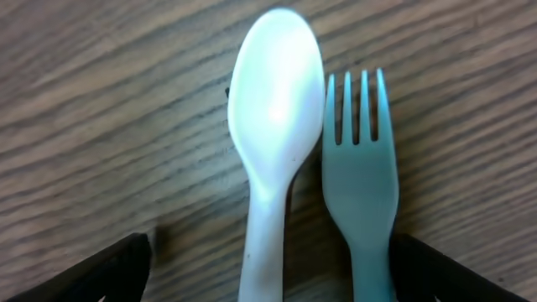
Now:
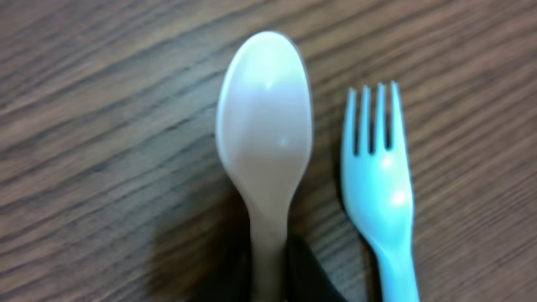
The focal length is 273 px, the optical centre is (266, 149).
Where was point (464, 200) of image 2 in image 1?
[463, 203]
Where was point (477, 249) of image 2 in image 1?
[475, 258]
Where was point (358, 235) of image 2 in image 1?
[335, 226]
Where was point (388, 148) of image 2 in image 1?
[374, 139]
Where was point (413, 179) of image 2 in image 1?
[401, 174]
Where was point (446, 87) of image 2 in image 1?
[451, 78]
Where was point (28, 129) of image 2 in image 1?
[51, 101]
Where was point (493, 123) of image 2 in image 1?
[507, 120]
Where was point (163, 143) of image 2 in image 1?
[158, 119]
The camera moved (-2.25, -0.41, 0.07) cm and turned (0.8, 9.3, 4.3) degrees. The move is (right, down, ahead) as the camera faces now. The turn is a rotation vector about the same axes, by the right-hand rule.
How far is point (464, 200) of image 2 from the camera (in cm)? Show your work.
In image 1: (463, 203)
Lens distortion: small
With the camera's turn undone = (463, 203) rotated by (-0.8, -9.3, -4.3) degrees = (406, 190)
Parallax in x = 406 − 464 = -58 px
Pixels from centre = 406 − 266 = 140 px
Depth = (focal length × move right − pixels from centre × move ahead) ÷ parallax = (273 × (-2.25) − 140 × 0.07) ÷ (-58) = (-614.25 − 9.8) ÷ (-58) = -624.05 ÷ (-58) = 10.8 cm
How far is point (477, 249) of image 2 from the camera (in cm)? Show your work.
In image 1: (475, 258)
Lens distortion: small
With the camera's turn undone = (475, 258) rotated by (-0.8, -9.3, -4.3) degrees = (419, 238)
Parallax in x = 419 − 477 = -58 px
Pixels from centre = 419 − 266 = 153 px
Depth = (focal length × move right − pixels from centre × move ahead) ÷ parallax = (273 × (-2.25) − 153 × 0.07) ÷ (-58) = (-614.25 − 10.71) ÷ (-58) = -624.96 ÷ (-58) = 10.8 cm
